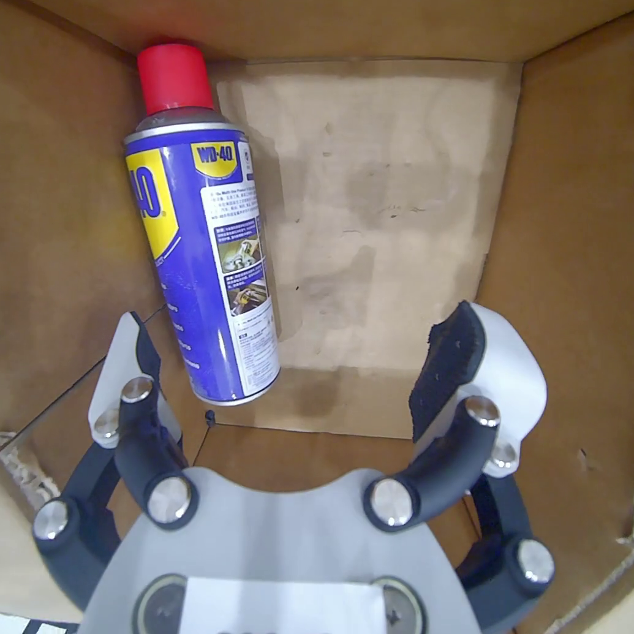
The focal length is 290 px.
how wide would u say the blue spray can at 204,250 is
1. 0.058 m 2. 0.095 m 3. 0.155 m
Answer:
1
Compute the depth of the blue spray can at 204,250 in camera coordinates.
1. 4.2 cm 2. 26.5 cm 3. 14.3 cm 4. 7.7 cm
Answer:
3
